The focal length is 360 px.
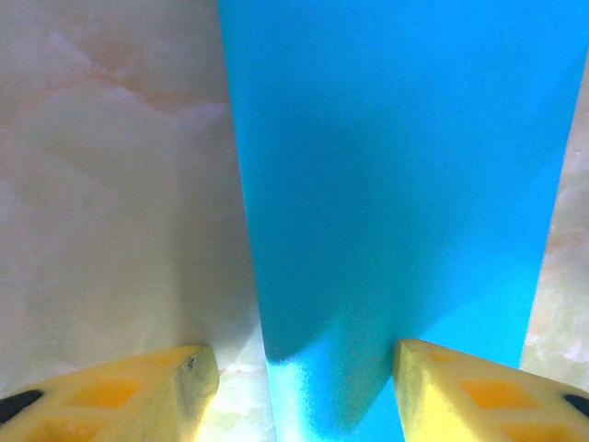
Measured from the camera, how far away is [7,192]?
66 mm

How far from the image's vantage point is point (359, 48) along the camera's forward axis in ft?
0.23

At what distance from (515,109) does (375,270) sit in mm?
52

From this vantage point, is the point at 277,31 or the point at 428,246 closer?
the point at 277,31

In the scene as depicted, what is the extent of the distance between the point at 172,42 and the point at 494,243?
95 millimetres

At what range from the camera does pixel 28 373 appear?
7.9 cm

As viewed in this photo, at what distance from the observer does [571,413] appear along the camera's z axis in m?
0.06

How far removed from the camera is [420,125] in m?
0.08

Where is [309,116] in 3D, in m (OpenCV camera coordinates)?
(0.003, -0.021, 0.074)

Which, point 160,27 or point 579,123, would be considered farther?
point 579,123

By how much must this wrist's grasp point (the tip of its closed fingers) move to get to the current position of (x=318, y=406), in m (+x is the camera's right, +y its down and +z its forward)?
(0.006, 0.023, 0.006)

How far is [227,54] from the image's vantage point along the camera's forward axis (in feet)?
0.22

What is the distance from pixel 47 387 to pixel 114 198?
3.7 centimetres

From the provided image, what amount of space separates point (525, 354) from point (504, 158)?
0.254 ft

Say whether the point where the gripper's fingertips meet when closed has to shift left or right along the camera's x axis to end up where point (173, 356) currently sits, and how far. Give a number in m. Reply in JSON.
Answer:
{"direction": "left", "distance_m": 0.028}

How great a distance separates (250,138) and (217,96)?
0.033 feet

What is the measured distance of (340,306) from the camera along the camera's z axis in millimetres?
91

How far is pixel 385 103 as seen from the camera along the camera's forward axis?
0.253ft

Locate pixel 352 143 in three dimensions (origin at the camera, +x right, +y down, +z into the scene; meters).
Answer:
(0.013, -0.017, 0.078)

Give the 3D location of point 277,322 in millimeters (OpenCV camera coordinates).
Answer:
(-4, 25, 90)

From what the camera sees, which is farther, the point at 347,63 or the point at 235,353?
the point at 235,353

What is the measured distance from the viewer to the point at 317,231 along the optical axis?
0.08 metres

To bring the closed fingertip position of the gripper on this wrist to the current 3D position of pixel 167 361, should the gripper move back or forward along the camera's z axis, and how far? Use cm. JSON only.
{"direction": "back", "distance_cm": 1.9}

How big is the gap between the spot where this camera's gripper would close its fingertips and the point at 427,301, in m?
0.04
